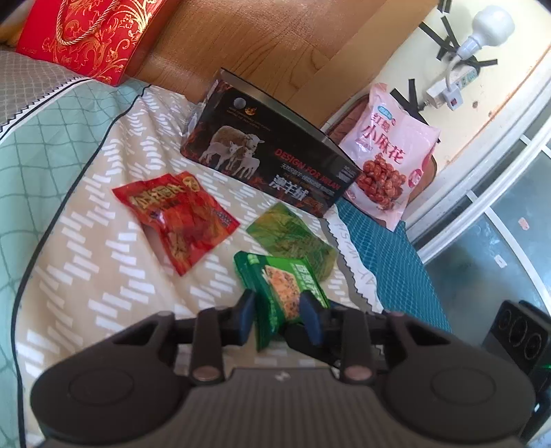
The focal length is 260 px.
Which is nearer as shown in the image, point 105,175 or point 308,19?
point 105,175

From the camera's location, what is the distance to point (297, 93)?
1.383 feet

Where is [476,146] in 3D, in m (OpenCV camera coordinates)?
(0.583, -0.271, 0.569)

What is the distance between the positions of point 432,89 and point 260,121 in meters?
0.458

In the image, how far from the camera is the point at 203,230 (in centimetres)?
17.5

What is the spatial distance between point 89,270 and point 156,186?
3.20 inches

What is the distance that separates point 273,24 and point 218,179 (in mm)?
295

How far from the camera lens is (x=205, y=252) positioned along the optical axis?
0.558ft

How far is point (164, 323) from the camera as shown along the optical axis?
84 mm

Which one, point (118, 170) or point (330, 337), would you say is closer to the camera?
point (330, 337)

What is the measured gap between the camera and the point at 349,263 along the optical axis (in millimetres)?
302

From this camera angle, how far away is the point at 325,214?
357 mm

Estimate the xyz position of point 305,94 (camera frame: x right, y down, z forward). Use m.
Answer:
(0.045, -0.266, 0.424)

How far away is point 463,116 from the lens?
20.23 inches

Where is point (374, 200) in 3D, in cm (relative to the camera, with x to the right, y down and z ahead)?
(17.8, -7.0, 46.8)

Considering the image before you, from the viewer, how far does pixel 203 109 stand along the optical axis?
0.693 feet

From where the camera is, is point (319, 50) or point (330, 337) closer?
point (330, 337)

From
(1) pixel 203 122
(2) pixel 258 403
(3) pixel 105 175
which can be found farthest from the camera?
(1) pixel 203 122

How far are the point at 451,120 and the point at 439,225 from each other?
0.309 metres

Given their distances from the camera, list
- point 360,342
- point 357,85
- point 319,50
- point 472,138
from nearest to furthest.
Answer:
point 360,342, point 319,50, point 357,85, point 472,138

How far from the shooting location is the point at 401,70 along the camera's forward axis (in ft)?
1.340

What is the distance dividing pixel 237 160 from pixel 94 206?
6.04 inches

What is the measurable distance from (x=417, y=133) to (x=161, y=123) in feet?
1.491
